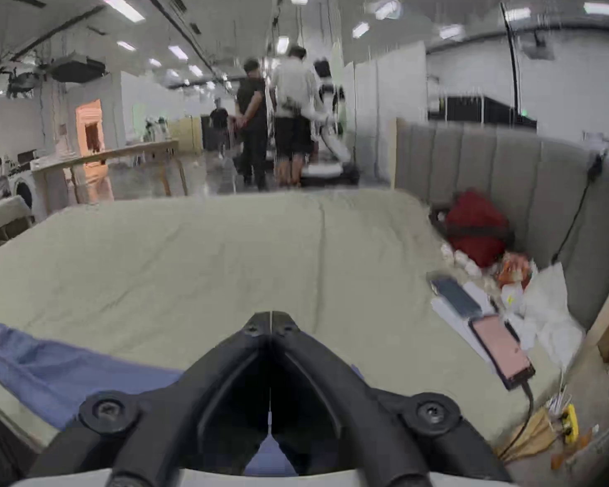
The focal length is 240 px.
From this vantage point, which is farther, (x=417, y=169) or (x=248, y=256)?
(x=417, y=169)

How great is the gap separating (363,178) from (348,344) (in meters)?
3.292

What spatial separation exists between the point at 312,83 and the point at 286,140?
0.700 m

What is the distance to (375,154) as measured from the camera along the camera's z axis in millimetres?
3306

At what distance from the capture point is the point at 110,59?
3833 millimetres

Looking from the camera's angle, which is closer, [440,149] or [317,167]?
[440,149]

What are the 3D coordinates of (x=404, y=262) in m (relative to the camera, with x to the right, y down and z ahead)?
(0.259, 0.053, 0.578)

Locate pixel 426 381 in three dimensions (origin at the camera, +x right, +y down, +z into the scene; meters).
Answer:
(0.187, 0.209, 0.290)

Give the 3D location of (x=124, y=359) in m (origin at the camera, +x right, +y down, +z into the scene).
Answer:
(-0.283, 0.203, 0.282)

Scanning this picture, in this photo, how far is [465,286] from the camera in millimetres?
473

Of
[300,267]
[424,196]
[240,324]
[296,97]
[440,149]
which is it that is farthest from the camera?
[296,97]

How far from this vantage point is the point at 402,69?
7.241 feet

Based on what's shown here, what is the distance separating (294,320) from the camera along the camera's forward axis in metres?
0.416

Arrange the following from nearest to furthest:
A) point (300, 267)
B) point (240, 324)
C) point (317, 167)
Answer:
point (240, 324)
point (300, 267)
point (317, 167)

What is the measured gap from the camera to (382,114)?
2.864 m

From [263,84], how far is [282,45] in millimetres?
4954

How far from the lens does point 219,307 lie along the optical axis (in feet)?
1.414

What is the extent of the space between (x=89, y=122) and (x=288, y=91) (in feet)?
22.937

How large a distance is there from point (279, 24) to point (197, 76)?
310.4cm

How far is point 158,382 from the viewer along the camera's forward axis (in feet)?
0.864

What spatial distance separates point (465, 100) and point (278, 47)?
211.60 inches

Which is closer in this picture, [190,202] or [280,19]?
[190,202]

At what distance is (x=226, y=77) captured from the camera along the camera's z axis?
598.5cm
